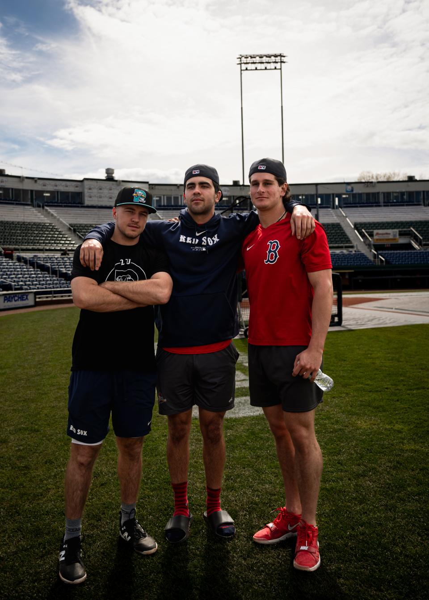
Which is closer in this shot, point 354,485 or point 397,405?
point 354,485

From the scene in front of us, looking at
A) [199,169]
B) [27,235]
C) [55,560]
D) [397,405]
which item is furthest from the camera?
[27,235]

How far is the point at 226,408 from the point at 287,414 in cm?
53

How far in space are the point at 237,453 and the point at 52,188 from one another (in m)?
46.7

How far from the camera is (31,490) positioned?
3535mm

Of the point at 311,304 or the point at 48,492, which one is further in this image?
the point at 48,492

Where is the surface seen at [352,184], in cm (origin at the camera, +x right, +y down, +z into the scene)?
(1739, -1458, 5219)

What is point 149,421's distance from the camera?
9.49 feet

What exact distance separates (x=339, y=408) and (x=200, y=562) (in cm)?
320

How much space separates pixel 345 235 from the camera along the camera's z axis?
4450 centimetres

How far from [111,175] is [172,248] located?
47.5m

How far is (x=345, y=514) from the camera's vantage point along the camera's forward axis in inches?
122

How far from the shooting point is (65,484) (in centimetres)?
274

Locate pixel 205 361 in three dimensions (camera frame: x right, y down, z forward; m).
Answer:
(-0.06, 0.45, 3.06)

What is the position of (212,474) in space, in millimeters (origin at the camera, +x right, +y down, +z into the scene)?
(-19, 1336, 3170)

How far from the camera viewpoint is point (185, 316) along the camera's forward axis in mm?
3057

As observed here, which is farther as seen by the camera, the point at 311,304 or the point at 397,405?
the point at 397,405

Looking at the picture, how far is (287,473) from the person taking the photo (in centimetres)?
304

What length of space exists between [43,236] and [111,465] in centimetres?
3642

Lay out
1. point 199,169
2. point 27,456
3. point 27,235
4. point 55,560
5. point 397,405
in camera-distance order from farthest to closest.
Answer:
1. point 27,235
2. point 397,405
3. point 27,456
4. point 199,169
5. point 55,560

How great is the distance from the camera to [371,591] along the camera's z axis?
92.3 inches

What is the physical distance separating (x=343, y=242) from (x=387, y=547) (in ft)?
140

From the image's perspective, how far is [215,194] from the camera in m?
3.27
